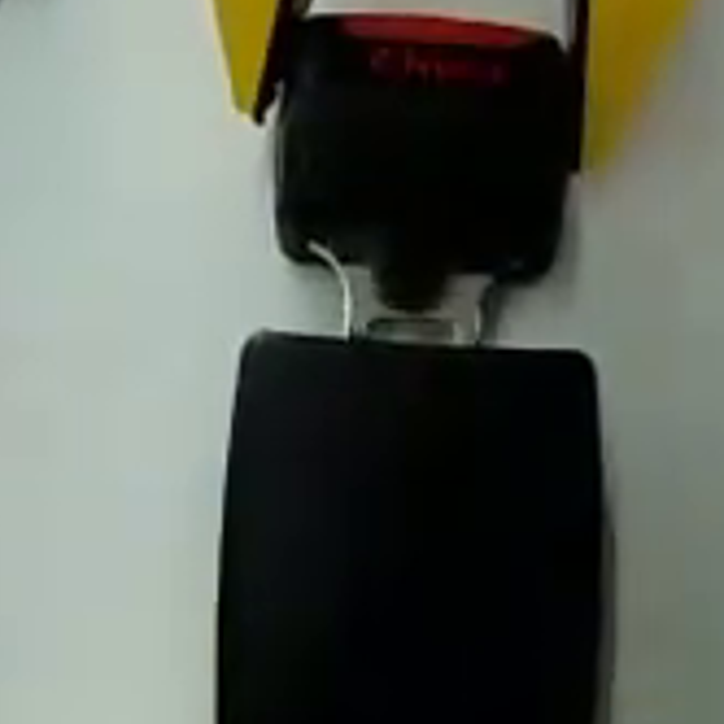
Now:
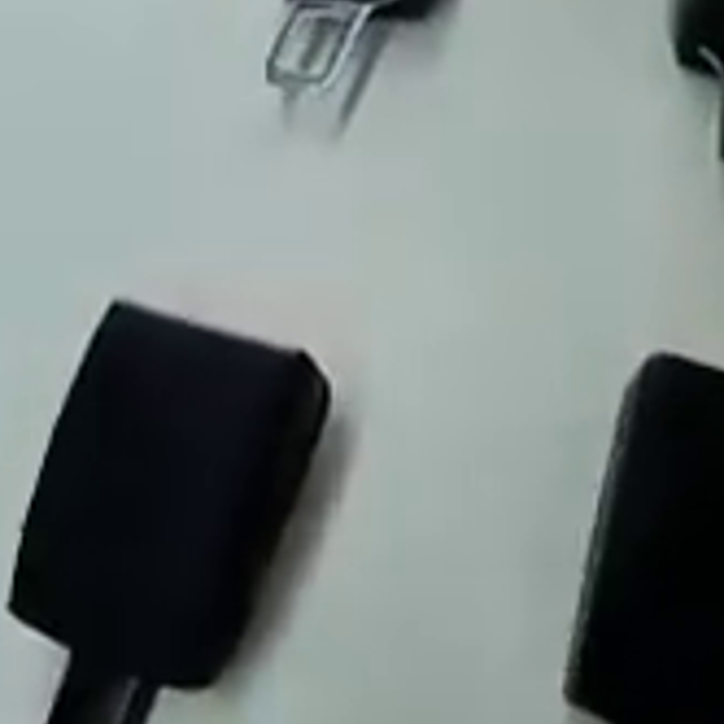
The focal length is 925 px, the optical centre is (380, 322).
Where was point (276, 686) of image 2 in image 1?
out of view
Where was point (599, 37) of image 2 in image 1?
out of view
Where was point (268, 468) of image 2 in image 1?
out of view
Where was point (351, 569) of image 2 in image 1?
out of view
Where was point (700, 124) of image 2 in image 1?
hidden
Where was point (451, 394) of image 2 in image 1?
[67, 423]
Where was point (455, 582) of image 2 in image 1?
[92, 684]
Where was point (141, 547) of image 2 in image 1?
out of view
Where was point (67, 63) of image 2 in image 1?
out of view
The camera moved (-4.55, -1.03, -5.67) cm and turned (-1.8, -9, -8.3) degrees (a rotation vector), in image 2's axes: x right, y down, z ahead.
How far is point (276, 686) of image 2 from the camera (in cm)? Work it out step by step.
In image 1: out of view, so can't triangulate
Depth: about 18.1 cm
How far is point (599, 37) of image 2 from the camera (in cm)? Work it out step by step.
In image 1: out of view, so can't triangulate
Depth: about 25.2 cm
